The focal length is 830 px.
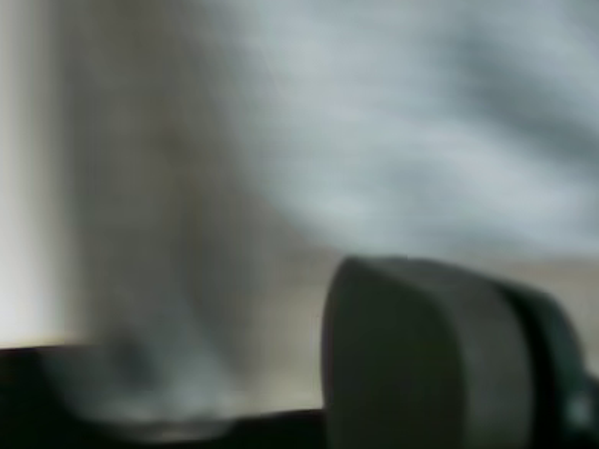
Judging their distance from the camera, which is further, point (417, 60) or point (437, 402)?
point (417, 60)

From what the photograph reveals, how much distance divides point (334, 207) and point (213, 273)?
0.093ft

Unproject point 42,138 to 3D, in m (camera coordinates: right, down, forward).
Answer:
(-0.055, -0.019, 0.178)

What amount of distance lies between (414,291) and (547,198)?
11.2 centimetres

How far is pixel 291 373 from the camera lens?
0.623 feet

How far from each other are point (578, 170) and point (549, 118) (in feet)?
0.04

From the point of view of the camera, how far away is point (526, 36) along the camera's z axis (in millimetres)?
185

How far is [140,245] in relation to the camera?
184 mm

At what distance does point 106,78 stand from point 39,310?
0.06 m

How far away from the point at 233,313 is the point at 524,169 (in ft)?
0.21

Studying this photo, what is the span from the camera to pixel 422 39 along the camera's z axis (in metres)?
0.18

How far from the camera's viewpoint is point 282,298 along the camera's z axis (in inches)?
7.33

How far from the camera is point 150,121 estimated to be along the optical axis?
0.18 m

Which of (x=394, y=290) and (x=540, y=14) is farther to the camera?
(x=540, y=14)

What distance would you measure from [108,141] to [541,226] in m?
0.09

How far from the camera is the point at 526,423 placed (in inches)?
2.90

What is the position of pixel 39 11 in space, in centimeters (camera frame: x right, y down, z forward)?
(-5.4, -4.4, 17.3)

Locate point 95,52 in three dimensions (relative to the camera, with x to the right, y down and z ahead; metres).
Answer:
(-0.042, -0.035, 0.174)

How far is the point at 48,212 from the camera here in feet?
0.60

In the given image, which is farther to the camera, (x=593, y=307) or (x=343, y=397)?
(x=593, y=307)

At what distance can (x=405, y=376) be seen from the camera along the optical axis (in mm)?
84
